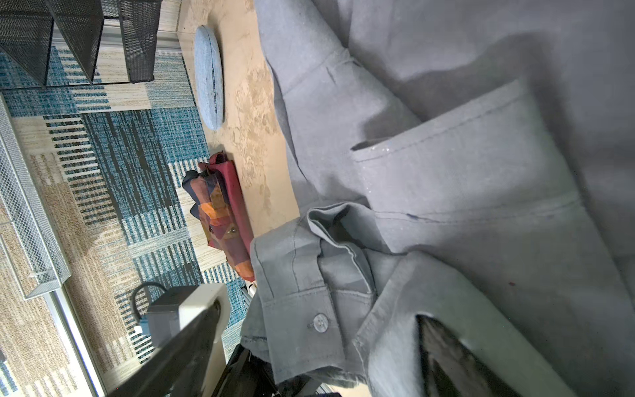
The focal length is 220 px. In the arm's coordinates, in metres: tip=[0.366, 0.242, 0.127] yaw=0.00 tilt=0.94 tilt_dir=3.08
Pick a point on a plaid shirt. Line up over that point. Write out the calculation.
Plaid shirt: at (223, 212)
Where the gripper would land: (410, 253)
Offset right in the image ≈ -0.397 m
Offset up in the image ≈ -0.140 m, after correcting for the viewing angle (in raw pixels, the point is above the landing spot)
Image right, in the arm's axes = (cos(yaw), sin(yaw)) = (cos(0.00), sin(0.00)) = (1.000, 0.000)
Image up, in the arm's axes = (-sin(yaw), cos(yaw)) = (0.000, 1.000)
Move = offset right × image right + offset up × image up = -0.397 × (1.000, 0.000) + (-0.140) × (0.000, 1.000) = (-0.397, -0.140) m
New position = tip + move = (0.366, 0.242) + (-0.397, -0.140) = (-0.031, 0.102) m
Length of the move = √((-0.397)² + (-0.140)²) = 0.421 m
Lined up already (within 0.02 m)? 0.421 ≥ 0.02, so no
